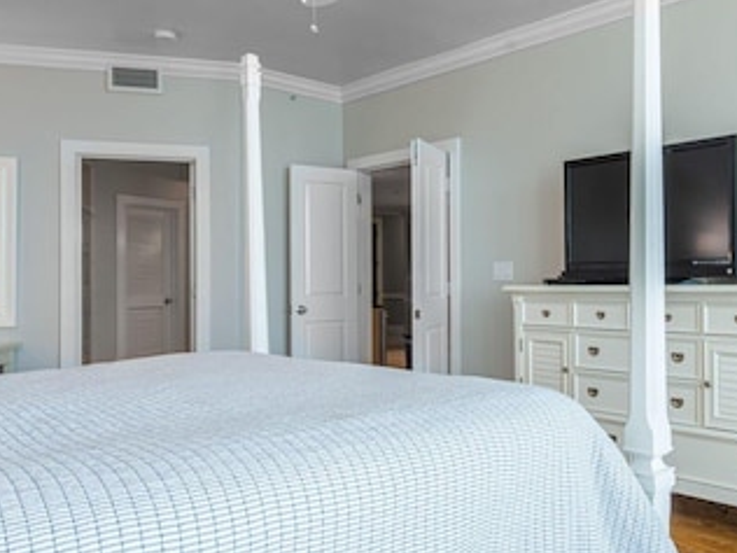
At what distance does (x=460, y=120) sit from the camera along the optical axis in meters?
4.61

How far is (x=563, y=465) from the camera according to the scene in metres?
1.36

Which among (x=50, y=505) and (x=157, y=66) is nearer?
(x=50, y=505)

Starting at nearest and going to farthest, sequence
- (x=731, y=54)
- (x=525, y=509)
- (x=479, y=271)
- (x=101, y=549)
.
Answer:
1. (x=101, y=549)
2. (x=525, y=509)
3. (x=731, y=54)
4. (x=479, y=271)

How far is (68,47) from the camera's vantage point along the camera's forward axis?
4.91m

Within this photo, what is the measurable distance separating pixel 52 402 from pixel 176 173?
5.92 meters

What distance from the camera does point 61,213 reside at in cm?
500

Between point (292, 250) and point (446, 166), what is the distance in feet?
4.34

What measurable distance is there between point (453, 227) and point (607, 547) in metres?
3.32

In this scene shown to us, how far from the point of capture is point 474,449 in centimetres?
124

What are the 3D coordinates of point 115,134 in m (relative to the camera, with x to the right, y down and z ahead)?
(-1.55, -0.90, 5.05)

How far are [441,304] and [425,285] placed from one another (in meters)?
0.18

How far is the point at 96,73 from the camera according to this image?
16.5 ft

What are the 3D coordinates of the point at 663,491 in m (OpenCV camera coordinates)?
(0.71, 0.52, 1.62)

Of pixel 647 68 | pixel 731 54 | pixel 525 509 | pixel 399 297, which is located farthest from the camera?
pixel 399 297

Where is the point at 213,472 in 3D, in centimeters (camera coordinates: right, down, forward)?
(-20, 26, 102)

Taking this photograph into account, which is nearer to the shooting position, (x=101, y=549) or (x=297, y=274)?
(x=101, y=549)

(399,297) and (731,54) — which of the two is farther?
(399,297)

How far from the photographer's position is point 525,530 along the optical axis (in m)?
1.27

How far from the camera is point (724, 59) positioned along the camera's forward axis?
10.3ft

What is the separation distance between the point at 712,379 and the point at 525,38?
233 cm

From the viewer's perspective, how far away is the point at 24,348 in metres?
4.94

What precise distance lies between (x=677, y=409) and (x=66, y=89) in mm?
4167
